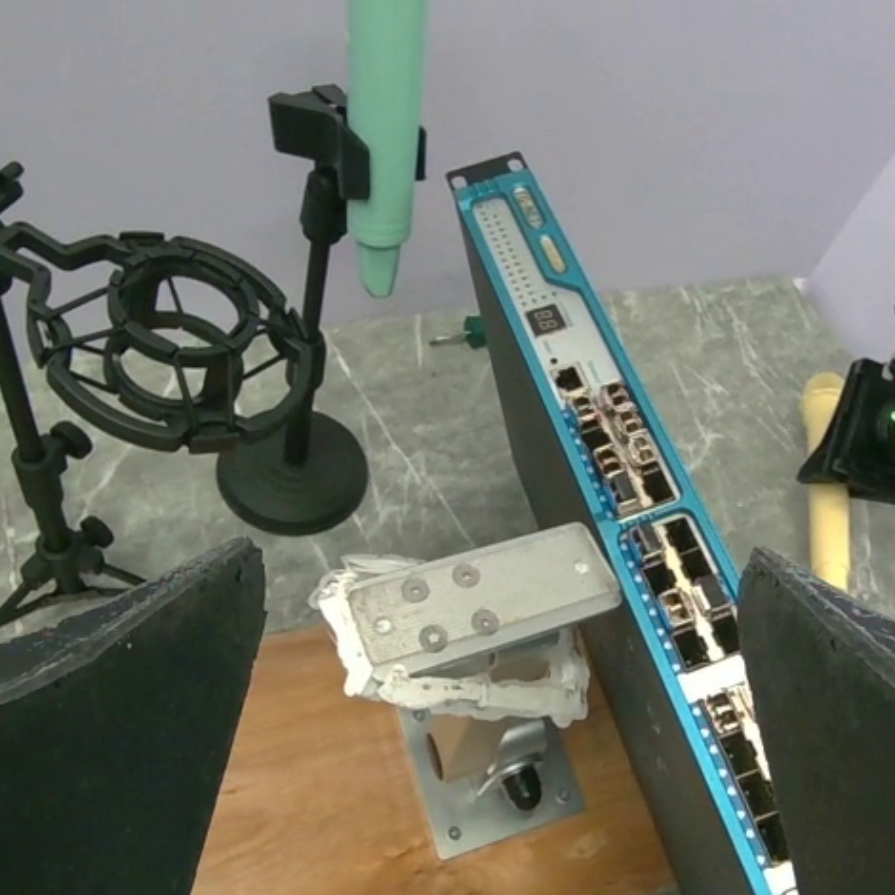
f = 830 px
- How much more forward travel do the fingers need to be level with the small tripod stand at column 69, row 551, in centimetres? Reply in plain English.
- The gripper's remaining advance to be level with the small tripod stand at column 69, row 551 is 17.3 centimetres.
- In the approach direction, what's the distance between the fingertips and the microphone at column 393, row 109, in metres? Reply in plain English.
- The gripper's remaining advance to be level with the microphone at column 393, row 109 is 0.265 metres.
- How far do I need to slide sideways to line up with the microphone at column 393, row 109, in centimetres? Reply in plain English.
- Taken left-right from the claw, the microphone at column 393, row 109 is located 5.9 centimetres left.
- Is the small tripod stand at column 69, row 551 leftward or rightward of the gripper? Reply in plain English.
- In the photo, the small tripod stand at column 69, row 551 is found to the left of the gripper.
